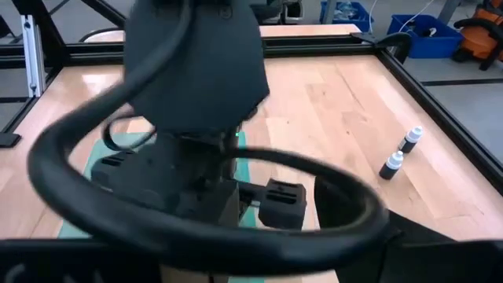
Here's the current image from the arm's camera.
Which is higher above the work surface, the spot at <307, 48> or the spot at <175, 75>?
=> The spot at <175, 75>
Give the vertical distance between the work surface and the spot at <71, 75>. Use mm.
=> 0 mm
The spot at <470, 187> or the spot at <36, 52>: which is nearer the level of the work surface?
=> The spot at <470, 187>
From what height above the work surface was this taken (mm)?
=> 297 mm
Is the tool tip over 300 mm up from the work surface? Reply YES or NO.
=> NO
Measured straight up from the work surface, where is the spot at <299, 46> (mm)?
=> 16 mm
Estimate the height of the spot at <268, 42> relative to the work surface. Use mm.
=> 18 mm
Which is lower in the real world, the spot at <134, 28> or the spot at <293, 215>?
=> The spot at <293, 215>
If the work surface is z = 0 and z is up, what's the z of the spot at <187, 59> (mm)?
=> 240 mm
